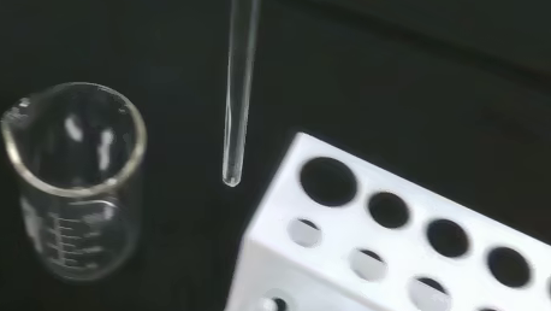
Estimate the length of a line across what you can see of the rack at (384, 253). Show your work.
Physical size ≈ 13.5 cm
Edges: (244, 234), (526, 234)
Apparent size = 526 - 244 = 282 px
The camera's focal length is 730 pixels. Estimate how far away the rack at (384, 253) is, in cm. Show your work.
Depth = focal length × physical size / apparent size = 730 × 13.5 / 282 = 34.9 cm
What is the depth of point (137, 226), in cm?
41.0
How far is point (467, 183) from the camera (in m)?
0.48
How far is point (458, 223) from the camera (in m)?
0.36
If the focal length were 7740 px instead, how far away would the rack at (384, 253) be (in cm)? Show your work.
Depth = focal length × physical size / apparent size = 7740 × 13.5 / 282 = 370.5 cm
